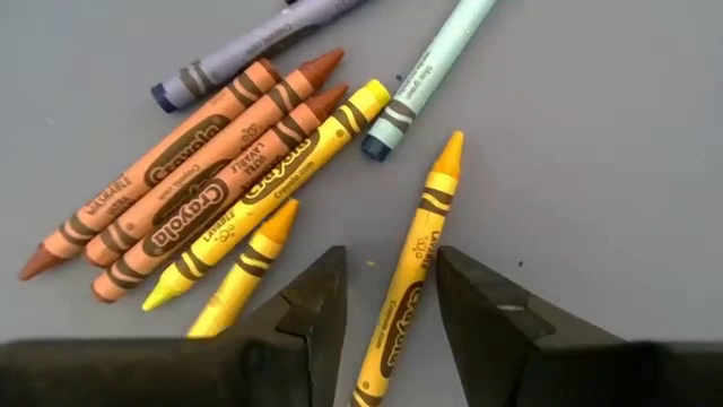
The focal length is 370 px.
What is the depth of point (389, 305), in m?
0.10
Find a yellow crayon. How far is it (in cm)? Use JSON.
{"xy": [441, 187], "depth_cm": 10.3}
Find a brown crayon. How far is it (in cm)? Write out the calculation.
Position in the image: (61, 247)
Opposite edges: (22, 279), (271, 66)
Size in the image = sqrt((271 - 22)^2 + (279 - 66)^2) = 328 px
Real size ≈ 9.1 cm
Distance from the camera = focal length * real size / size in the image = 370 * 9.1 / 328 = 10.3 cm
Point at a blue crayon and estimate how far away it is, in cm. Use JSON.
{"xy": [390, 128], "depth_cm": 10.2}
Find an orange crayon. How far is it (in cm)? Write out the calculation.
Position in the image: (182, 184)
Opposite edges: (90, 261), (342, 50)
Size in the image = sqrt((342 - 90)^2 + (261 - 50)^2) = 329 px
Real size ≈ 9.1 cm
Distance from the camera = focal length * real size / size in the image = 370 * 9.1 / 329 = 10.2 cm
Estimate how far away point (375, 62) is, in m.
0.11
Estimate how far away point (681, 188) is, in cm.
10.9
